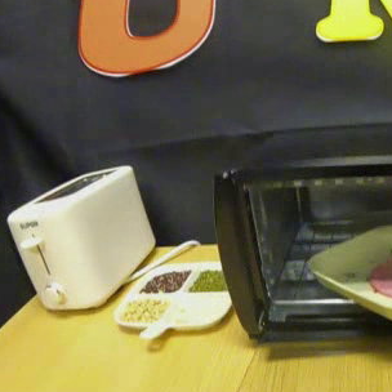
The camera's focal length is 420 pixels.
Behind pixel (375, 118), at a greater camera distance, sits pixel (105, 151), by 14 centimeters.
Behind the white toaster located at (80, 235), at a greater camera distance, sits pixel (209, 112), by 17 centimeters.
Checking pixel (230, 210) against pixel (299, 125), the farther from the camera turns out to be pixel (299, 125).
Of the two, pixel (193, 370) and pixel (376, 114), the one nearest the camera is pixel (193, 370).
Taking depth into account, pixel (299, 125) and the white toaster located at (80, 235) are 37 centimeters apart.
